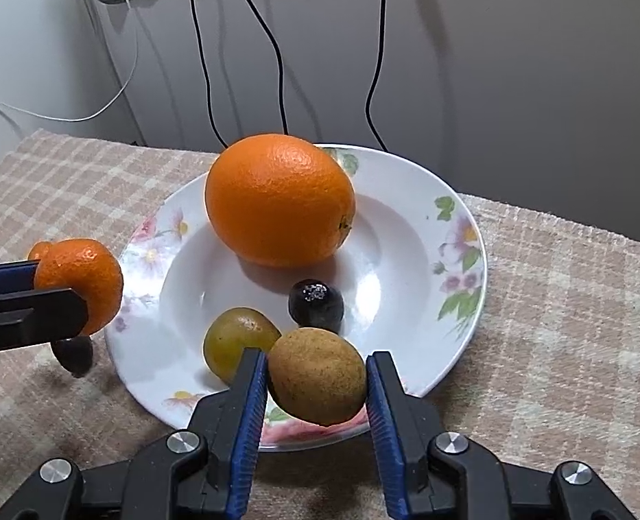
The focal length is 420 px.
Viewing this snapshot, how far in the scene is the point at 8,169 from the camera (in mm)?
391

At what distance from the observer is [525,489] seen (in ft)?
0.224

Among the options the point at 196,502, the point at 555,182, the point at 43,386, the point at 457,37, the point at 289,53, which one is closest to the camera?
the point at 196,502

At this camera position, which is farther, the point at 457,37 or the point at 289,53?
the point at 289,53

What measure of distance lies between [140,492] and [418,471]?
0.171 ft

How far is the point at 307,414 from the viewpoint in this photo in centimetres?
11.0

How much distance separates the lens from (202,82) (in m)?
0.507

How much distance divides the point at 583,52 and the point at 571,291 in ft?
0.779

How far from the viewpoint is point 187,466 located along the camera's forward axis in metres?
0.072

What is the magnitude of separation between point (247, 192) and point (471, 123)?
0.299 meters

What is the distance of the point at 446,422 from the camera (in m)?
0.158

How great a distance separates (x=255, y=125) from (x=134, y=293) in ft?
1.250

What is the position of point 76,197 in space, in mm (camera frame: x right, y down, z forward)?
(-206, -53, 312)

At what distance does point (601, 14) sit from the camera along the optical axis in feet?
0.810

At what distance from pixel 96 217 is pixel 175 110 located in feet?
1.102

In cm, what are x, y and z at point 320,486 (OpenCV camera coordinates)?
(0.1, 8.8, 14.7)

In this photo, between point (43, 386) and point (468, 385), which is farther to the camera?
point (43, 386)

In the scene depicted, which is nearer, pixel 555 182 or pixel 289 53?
pixel 555 182

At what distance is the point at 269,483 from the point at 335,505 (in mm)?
28

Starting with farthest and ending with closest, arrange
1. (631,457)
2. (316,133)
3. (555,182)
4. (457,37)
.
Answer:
(316,133) > (555,182) > (457,37) > (631,457)

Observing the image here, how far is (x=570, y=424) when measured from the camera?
0.145 m

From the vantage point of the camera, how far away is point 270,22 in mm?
404

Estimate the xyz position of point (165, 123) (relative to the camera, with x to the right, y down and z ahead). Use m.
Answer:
(-0.237, -0.211, 0.596)
